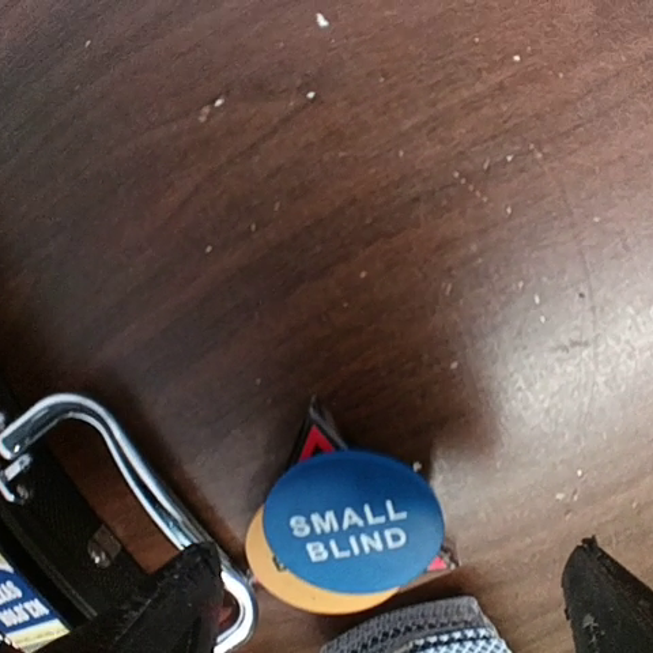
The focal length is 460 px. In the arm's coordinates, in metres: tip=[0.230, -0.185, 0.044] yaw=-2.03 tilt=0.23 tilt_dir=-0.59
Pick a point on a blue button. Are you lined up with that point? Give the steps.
Blue button: pixel (353, 520)
Where the gripper would land: (391, 524)
Gap right in the picture ≈ -0.009 m
Gap up in the picture ≈ 0.001 m
Picture right, in the arm's axes = (cos(yaw), sin(yaw)) = (cos(-2.03), sin(-2.03)) = (-0.443, -0.896)
Picture up, in the arm's axes = (-sin(yaw), cos(yaw)) = (0.896, -0.443)
Move = gap right * picture right + gap up * picture up = -0.009 * (-0.443, -0.896) + 0.001 * (0.896, -0.443) = (0.005, 0.008) m
Target = tip + move = (0.230, -0.185) + (0.005, 0.008) = (0.235, -0.177) m
Length of the move = sqrt(0.005^2 + 0.008^2) = 0.009 m
Lined up (within 0.02 m)? 0.009 < 0.02, so yes
